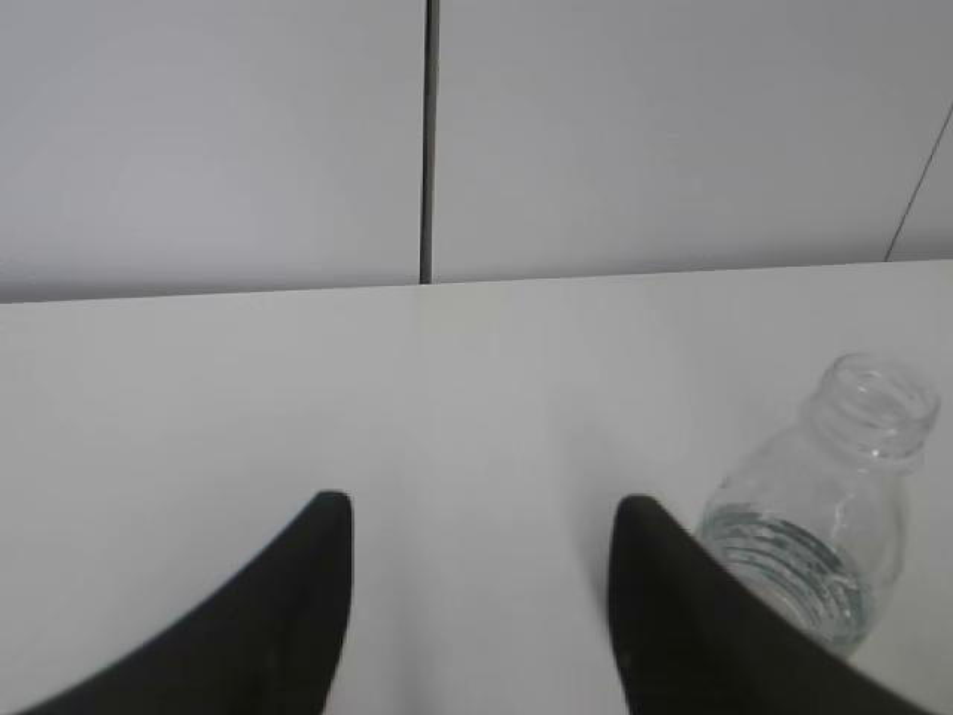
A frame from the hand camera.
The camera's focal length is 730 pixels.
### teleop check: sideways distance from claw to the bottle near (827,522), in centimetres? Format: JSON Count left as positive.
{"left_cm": -9.8}

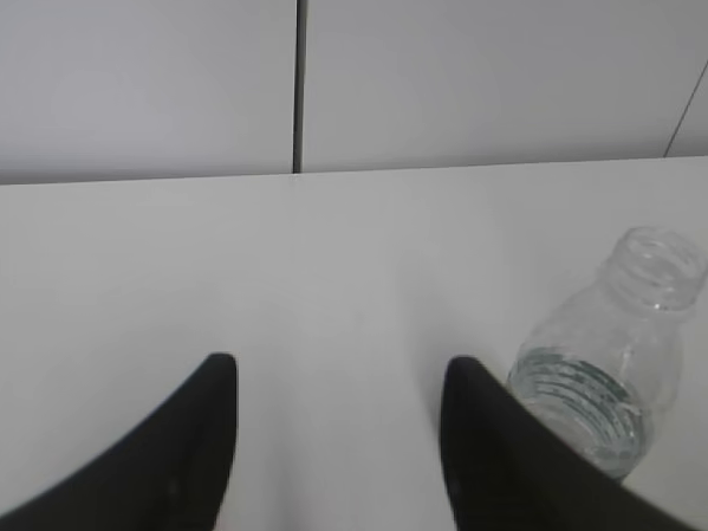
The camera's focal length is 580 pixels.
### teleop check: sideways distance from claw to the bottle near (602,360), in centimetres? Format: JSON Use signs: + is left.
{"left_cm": -9.5}

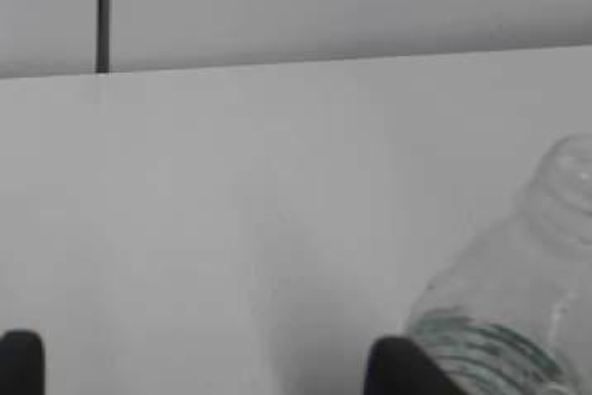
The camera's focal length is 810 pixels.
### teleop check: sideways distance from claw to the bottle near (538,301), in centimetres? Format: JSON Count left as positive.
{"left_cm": -8.4}

